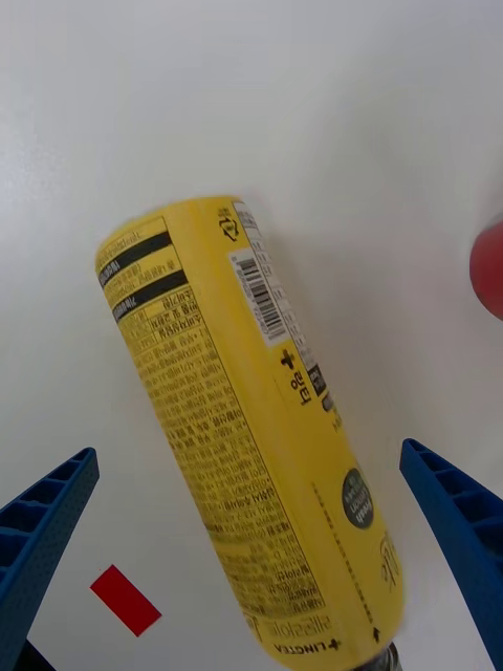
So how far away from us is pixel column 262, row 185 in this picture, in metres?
0.185 m
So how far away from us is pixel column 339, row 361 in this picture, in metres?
0.184 m
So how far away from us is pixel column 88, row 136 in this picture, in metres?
0.197 m
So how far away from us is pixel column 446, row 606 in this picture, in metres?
0.183 m
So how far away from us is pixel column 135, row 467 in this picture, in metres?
0.202 m
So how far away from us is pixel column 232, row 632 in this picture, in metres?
0.199 m
